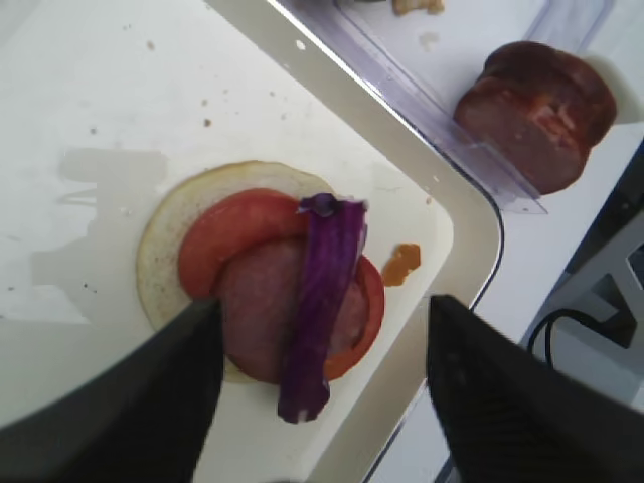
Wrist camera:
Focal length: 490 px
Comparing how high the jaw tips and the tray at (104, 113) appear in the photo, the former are lower.
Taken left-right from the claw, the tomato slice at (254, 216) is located 26 millimeters to the left.
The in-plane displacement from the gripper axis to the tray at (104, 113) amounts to 82 millimeters to the left and 39 millimeters up.
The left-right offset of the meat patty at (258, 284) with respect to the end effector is 24 millimeters to the left.
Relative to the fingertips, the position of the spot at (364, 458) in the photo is lower.
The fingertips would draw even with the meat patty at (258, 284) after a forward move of 57 millimeters.
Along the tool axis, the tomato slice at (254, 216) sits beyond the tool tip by 70 millimeters.
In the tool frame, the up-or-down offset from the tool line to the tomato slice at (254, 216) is 3 millimeters up.
